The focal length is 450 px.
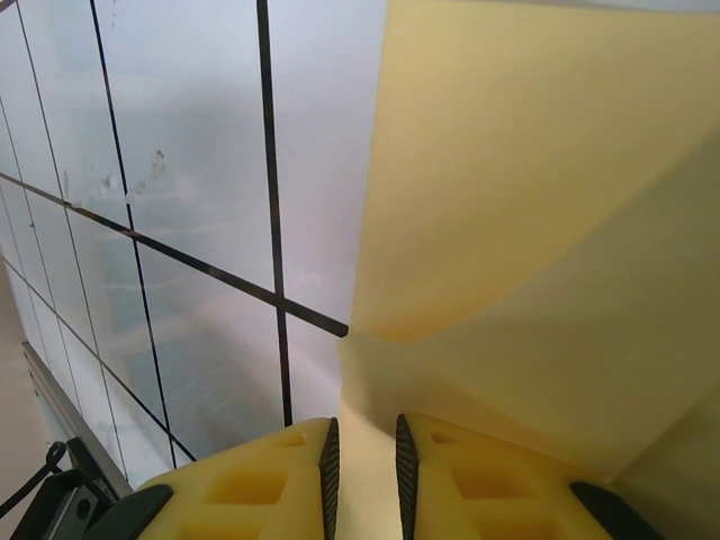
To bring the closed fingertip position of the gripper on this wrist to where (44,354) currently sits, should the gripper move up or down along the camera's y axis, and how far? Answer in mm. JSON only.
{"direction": "down", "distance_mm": 48}

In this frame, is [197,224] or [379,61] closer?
[379,61]

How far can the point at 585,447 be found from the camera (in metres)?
0.07

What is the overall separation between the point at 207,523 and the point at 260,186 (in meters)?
0.08

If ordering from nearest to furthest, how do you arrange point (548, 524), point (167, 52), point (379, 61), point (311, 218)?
point (548, 524) < point (379, 61) < point (311, 218) < point (167, 52)

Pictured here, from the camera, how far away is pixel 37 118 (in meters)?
0.24

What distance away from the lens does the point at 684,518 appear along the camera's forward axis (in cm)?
6.0

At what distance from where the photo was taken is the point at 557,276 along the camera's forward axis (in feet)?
0.21

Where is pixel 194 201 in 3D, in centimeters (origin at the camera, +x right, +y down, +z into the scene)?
(-5.1, -2.3, 13.7)

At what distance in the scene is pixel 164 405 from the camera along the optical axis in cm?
21.0

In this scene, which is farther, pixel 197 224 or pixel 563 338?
pixel 197 224

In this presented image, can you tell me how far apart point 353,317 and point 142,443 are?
0.22 meters

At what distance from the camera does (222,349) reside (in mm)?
150

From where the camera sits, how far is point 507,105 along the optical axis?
6.3 centimetres

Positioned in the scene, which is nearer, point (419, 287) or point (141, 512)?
point (141, 512)

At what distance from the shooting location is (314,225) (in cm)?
10.0

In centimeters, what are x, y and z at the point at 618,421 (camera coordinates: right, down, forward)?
(3.7, 2.1, 6.3)

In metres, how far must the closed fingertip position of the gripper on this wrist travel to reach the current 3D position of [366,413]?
0.01

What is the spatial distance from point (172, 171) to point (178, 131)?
0.01 metres

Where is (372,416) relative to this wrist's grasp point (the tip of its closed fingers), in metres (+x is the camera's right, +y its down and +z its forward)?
(0.001, -0.002, 0.008)

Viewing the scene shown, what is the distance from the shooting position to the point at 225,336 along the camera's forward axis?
0.14 m

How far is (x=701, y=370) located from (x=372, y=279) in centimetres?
5.5

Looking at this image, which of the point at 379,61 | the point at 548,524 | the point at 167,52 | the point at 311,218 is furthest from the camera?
the point at 167,52

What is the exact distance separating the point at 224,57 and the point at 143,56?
48 mm

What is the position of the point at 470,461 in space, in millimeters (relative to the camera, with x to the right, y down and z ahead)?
(17, 29, 69)

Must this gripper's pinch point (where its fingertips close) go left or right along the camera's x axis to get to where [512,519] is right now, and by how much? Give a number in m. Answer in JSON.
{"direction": "right", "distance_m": 0.018}
